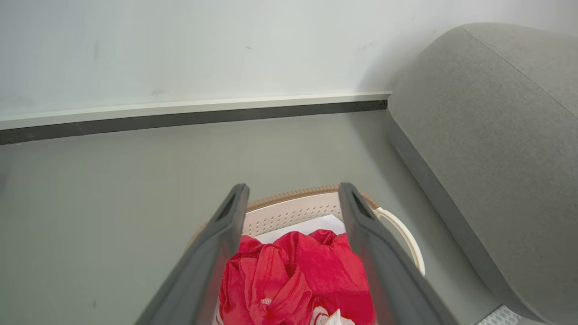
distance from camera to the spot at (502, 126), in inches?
I'd estimate 14 in.

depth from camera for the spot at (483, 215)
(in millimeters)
I'd say 391 mm.

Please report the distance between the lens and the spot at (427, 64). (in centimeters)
I'd say 46 cm.

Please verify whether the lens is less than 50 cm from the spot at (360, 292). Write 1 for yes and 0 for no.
1

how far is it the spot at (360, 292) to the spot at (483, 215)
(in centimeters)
About 28 cm, straight-line.

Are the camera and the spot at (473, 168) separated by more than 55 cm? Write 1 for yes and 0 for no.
0

